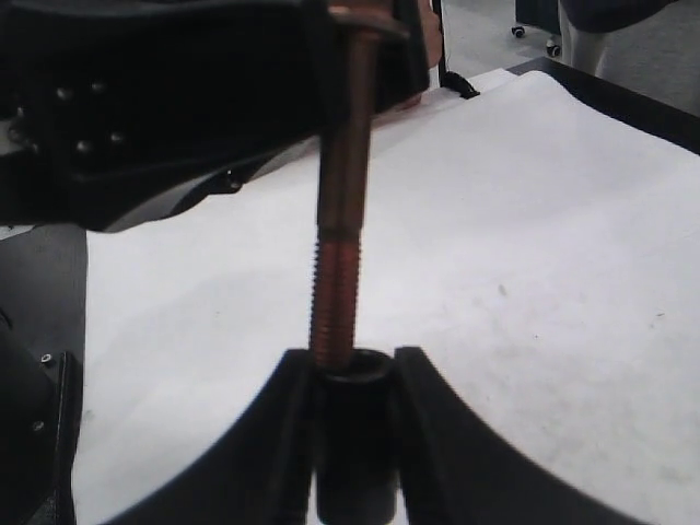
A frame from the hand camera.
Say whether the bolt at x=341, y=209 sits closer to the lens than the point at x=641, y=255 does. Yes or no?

yes

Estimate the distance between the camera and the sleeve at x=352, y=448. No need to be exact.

about 10 centimetres

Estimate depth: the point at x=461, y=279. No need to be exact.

about 45 centimetres

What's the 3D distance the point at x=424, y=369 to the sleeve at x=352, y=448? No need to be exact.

about 2 centimetres

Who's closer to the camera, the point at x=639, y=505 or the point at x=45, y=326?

the point at x=639, y=505

